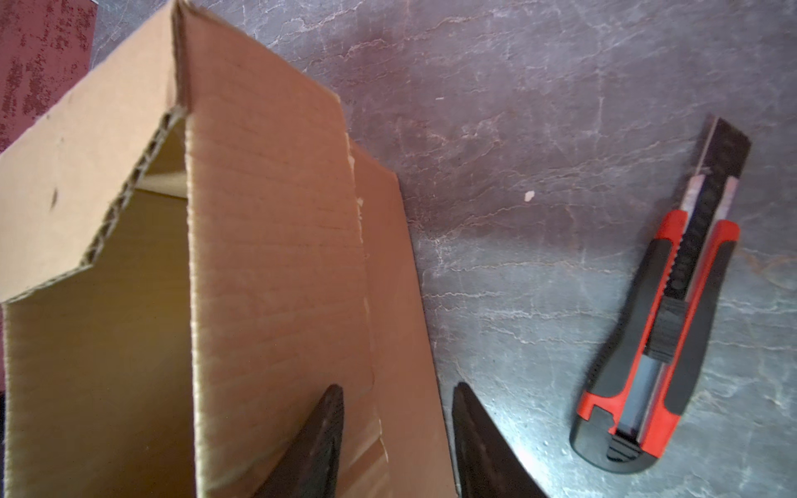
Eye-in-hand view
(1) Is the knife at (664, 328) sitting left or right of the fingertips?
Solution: Right
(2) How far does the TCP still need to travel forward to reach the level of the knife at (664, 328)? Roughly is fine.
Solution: 5 cm
